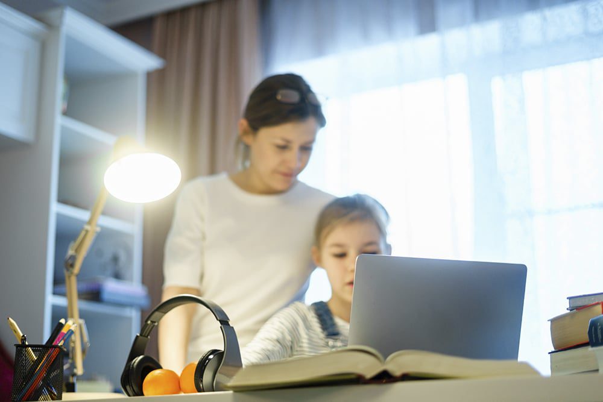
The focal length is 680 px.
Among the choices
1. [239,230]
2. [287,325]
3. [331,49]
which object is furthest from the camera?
[331,49]

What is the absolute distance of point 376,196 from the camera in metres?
2.67

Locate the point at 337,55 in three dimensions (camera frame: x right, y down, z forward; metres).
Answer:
(0.15, -0.61, 2.85)

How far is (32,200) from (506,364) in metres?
2.11

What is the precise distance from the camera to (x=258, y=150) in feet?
6.04

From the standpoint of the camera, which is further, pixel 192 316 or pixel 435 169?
pixel 435 169

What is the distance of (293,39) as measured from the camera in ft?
9.66

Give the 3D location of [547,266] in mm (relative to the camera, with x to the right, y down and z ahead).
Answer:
(863, 229, 2383)

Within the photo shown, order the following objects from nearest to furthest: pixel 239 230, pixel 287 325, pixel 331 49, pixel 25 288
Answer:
pixel 287 325 → pixel 239 230 → pixel 25 288 → pixel 331 49

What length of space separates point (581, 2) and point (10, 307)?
2.30 metres

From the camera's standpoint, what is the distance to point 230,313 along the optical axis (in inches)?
70.9

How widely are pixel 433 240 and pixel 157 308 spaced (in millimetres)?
1735

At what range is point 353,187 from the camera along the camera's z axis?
2705 mm

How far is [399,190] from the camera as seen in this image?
265 cm

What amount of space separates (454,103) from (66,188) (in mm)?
1633

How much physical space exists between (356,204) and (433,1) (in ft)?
4.34

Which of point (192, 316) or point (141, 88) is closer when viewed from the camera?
point (192, 316)

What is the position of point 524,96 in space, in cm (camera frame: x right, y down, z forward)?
(82, -39, 251)

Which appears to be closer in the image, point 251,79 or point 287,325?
point 287,325

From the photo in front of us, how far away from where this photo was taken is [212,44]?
309 centimetres

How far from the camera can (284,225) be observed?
6.13 feet

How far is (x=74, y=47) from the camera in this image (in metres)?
2.69

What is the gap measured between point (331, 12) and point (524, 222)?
1197mm
